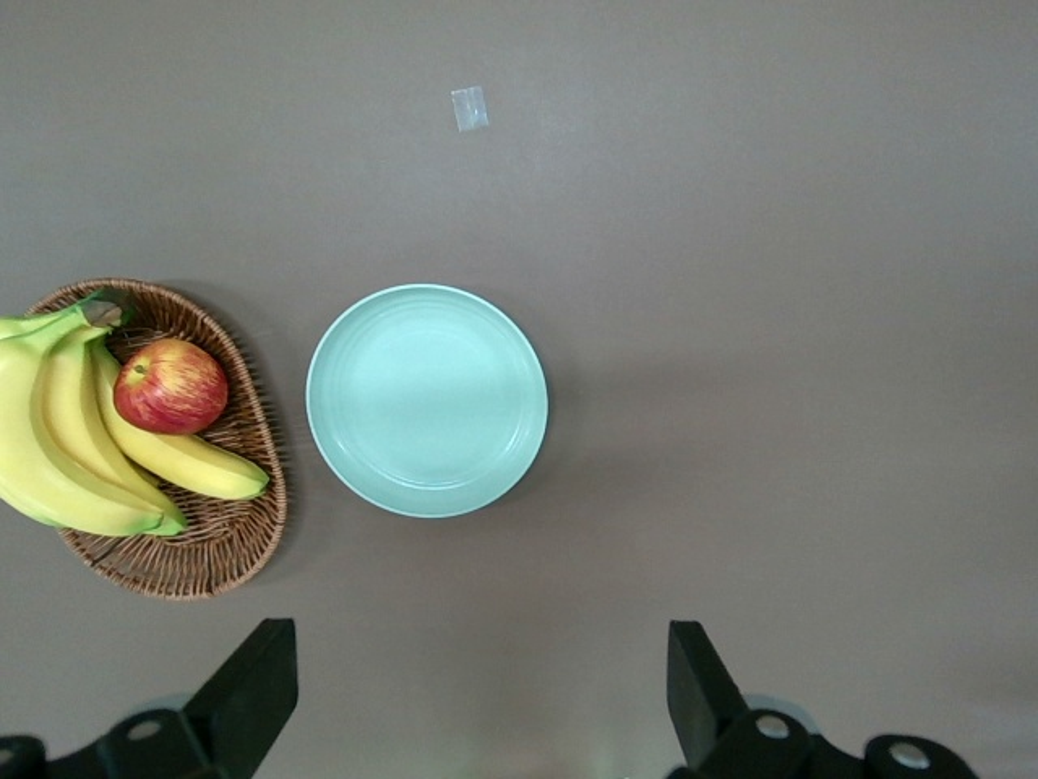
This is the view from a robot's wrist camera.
Any idea how wide the plate at (427, 390) is?
a: 20 cm
b: 9 cm
c: 4 cm
a
What's the camera depth reading for the plate at (427, 390)?
a: 140 cm
b: 33 cm
c: 87 cm
d: 53 cm
d
